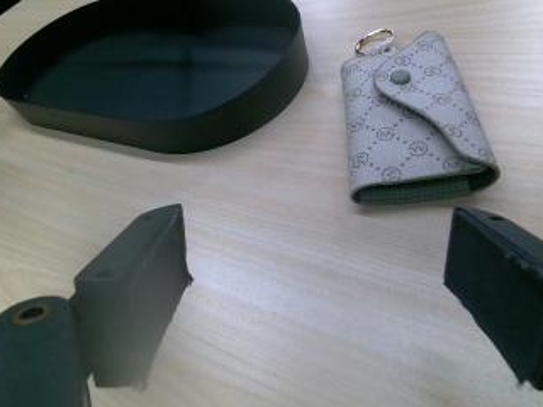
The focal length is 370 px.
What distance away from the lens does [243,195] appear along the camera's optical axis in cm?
20.9

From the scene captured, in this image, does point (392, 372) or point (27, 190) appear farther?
point (27, 190)

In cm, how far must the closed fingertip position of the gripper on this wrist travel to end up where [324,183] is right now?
9.0

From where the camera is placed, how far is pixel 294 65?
240 millimetres

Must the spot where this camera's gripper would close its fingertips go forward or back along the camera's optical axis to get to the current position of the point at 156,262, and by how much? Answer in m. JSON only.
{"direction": "back", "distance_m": 0.033}

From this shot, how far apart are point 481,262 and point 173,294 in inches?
2.83

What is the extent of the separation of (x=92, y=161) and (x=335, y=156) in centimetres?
17.4

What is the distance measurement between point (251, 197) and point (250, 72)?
11.8 centimetres

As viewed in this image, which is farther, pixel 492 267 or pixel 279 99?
pixel 279 99

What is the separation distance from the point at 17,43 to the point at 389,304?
0.523 m

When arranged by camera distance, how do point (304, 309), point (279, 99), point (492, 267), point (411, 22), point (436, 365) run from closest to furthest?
point (492, 267) < point (436, 365) < point (304, 309) < point (279, 99) < point (411, 22)

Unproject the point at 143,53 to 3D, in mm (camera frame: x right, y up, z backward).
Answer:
(-118, 139, -343)

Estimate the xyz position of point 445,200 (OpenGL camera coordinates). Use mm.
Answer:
(83, 1, -173)

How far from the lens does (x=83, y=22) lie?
38.3 centimetres

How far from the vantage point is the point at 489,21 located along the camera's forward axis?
0.796 feet

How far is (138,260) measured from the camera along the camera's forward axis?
0.072 meters

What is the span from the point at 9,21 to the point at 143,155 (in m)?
0.437

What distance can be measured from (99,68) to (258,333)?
306mm

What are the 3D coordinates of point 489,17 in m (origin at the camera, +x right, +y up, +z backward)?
(0.148, 0.126, -0.244)

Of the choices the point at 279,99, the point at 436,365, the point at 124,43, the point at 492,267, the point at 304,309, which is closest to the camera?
the point at 492,267

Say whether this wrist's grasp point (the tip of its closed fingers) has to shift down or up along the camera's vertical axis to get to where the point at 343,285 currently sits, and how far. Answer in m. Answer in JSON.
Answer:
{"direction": "down", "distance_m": 0.030}

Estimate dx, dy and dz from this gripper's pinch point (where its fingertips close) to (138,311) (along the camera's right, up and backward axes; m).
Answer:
(-0.038, -0.014, 0.041)

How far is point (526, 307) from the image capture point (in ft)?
0.218

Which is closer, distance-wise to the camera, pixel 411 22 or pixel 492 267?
pixel 492 267

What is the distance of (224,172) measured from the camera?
0.736 feet

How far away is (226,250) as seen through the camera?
0.191 metres

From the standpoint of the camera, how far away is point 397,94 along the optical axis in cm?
18.4
